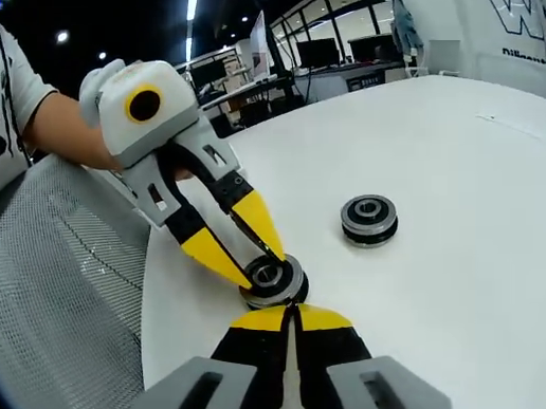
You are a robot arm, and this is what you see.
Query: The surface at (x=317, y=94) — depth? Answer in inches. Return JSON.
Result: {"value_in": 83.5}
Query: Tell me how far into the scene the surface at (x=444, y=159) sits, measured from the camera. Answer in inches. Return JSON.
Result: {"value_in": 7.8}
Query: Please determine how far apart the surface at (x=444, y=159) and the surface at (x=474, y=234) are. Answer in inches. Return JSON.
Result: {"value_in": 4.8}
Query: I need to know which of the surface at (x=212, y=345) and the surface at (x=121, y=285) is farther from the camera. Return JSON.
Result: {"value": "surface at (x=121, y=285)"}
